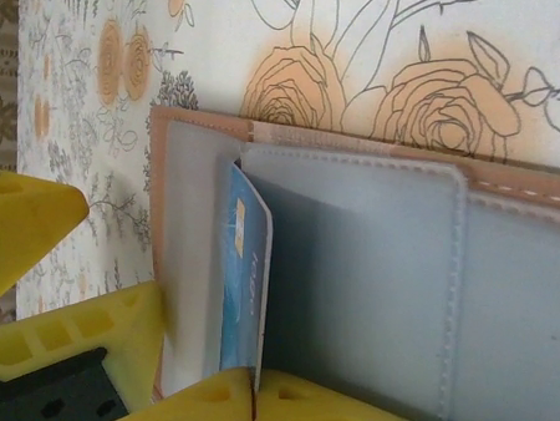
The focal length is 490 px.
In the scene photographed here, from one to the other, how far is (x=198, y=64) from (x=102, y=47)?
0.368ft

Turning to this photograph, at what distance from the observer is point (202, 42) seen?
0.144 metres

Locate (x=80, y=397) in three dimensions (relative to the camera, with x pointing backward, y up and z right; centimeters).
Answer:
(-12.5, -5.0, -5.3)

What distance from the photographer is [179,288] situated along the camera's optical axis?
0.152 m

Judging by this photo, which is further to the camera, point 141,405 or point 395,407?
point 141,405

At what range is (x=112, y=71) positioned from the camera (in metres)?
0.220

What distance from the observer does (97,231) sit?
248 millimetres

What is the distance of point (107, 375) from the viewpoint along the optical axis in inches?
5.10

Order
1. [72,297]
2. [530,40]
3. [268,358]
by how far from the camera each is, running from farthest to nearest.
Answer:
[72,297] → [268,358] → [530,40]

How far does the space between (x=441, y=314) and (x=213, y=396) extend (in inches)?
1.52

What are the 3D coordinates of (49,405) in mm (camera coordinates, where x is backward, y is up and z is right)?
(-121, -50, -60)

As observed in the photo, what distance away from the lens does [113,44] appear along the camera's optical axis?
217 mm

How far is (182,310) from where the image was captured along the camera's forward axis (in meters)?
0.151

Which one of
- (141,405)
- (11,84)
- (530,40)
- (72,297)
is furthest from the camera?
(11,84)

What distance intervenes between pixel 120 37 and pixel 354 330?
0.176 meters

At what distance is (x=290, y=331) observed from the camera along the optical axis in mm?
104

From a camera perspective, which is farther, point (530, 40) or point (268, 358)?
point (268, 358)

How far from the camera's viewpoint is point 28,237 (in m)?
0.196

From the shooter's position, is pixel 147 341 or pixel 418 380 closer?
pixel 418 380

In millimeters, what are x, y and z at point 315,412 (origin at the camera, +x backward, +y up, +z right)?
(-73, -30, 5)

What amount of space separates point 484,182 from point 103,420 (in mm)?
121

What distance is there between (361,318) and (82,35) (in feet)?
0.812
